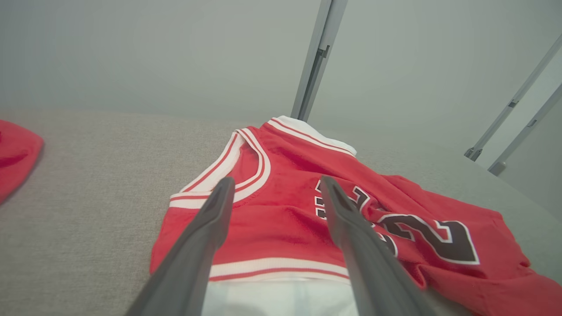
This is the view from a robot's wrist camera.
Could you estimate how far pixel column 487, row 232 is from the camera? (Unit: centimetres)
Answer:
Close to 18.0 centimetres.
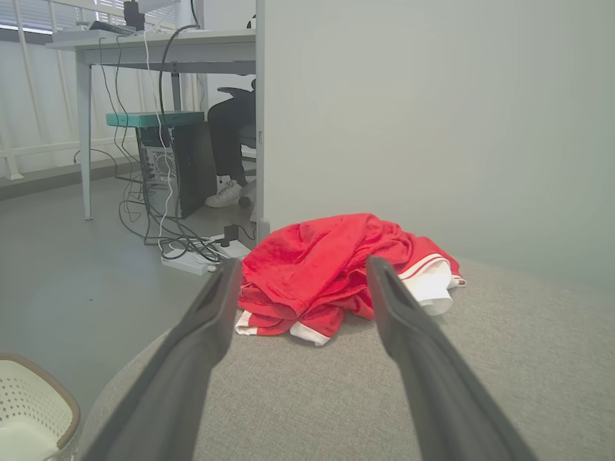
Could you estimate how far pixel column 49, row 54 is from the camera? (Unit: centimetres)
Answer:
Close to 165.2 centimetres.
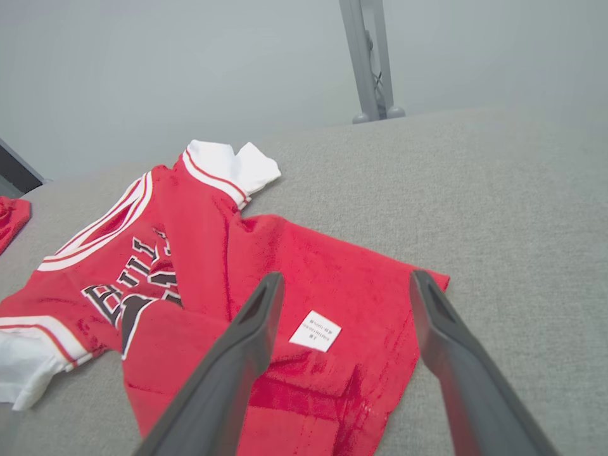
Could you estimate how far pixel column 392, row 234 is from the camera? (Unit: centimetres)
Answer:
Close to 24.9 centimetres.
